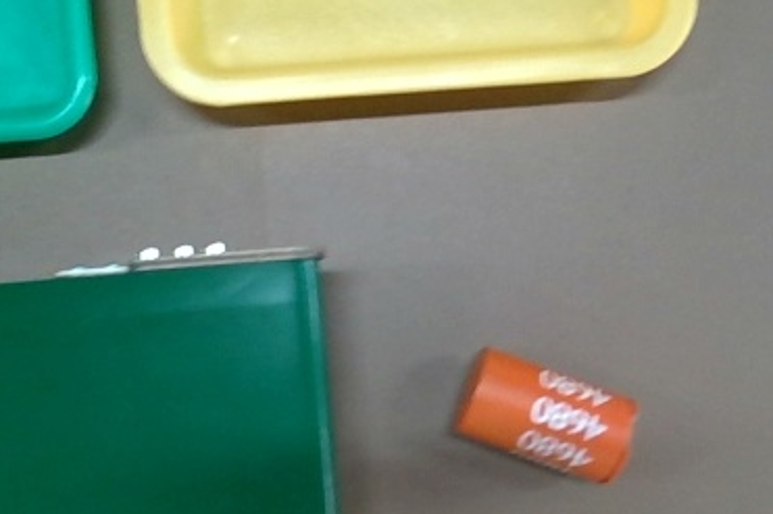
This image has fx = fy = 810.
- Along whichever side is longest, how long is the orange cylinder at (521,408)? Roughly is fine. Tell me briefly.
- It's 8 cm long.
- With the gripper opened to 1.9 cm, will the orange cylinder at (521,408) fit between the fingers? Write 1 for yes and 0 for no.
- 0
